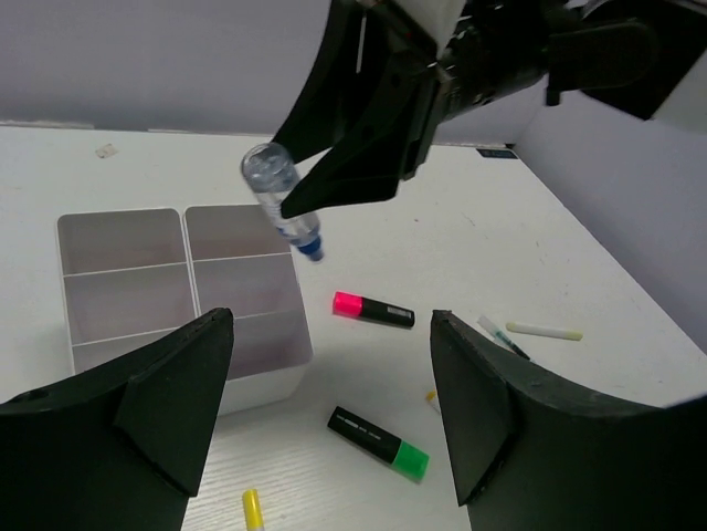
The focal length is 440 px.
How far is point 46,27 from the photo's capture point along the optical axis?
21.45 inches

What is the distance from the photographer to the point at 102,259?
15.47 inches

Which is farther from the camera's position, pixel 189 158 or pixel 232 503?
pixel 189 158

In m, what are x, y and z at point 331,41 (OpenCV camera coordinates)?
(-0.008, -0.133, 0.251)

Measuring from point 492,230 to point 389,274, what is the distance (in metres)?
0.25

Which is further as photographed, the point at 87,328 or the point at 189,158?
the point at 189,158

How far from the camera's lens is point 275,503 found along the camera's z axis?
1.229 ft

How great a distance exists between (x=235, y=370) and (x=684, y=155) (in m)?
0.81

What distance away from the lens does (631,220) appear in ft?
2.69

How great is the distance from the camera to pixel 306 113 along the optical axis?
27.4 centimetres

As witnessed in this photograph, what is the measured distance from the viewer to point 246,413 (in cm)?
42.0

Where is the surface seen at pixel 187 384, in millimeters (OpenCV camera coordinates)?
(-40, 29, 108)

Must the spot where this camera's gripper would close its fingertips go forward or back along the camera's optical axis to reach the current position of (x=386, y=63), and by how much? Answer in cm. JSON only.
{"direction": "forward", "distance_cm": 9.4}

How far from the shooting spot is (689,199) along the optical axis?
732 mm

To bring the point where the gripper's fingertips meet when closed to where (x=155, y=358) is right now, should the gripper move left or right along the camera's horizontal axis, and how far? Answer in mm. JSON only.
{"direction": "left", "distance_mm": 37}

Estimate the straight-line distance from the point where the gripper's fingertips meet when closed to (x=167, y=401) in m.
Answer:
0.06

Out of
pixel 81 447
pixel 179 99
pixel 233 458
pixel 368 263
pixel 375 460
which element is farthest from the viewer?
pixel 179 99

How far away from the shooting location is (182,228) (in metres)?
0.38

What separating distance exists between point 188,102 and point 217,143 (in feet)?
0.26

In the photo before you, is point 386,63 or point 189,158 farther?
point 189,158

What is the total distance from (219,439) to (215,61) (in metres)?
0.54

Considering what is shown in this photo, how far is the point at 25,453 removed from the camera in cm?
5.5

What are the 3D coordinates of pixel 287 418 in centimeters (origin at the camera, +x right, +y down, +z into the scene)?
(-5.7, 14.7, 42.8)

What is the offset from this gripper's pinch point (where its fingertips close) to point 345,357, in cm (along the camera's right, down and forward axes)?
(0.6, 8.3, 34.4)

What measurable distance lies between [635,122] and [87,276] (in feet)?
3.01

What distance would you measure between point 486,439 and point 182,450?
0.07 metres

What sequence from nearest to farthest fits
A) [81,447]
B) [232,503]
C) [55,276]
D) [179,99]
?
[81,447]
[232,503]
[55,276]
[179,99]
